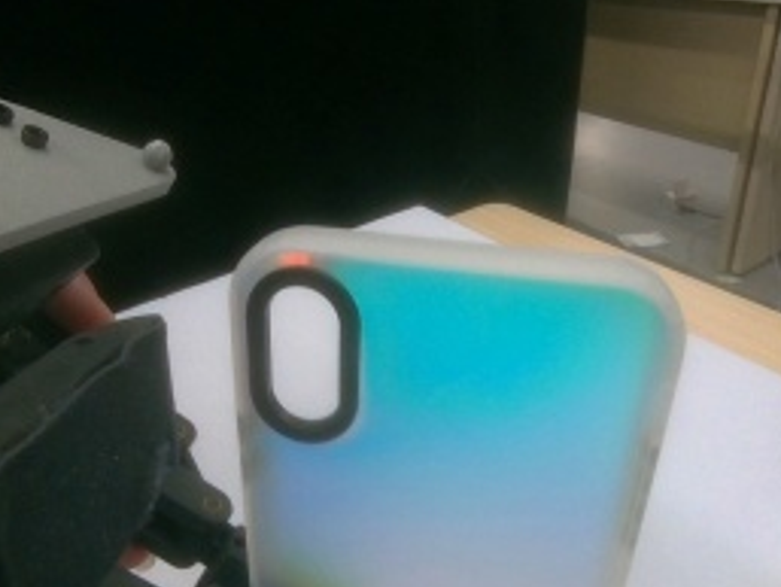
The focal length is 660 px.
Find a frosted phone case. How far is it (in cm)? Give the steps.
Pixel: (448, 500)
Endpoints: (242, 433), (650, 475)
Size in the image = sqrt((650 - 242)^2 + (475 - 433)^2) = 410 px
True size: about 6.1 cm
Distance from the camera = focal length * true size / size in the image = 660 * 6.1 / 410 = 9.8 cm
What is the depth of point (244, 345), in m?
0.094
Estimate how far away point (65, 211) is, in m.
0.095
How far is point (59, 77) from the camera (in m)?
0.902
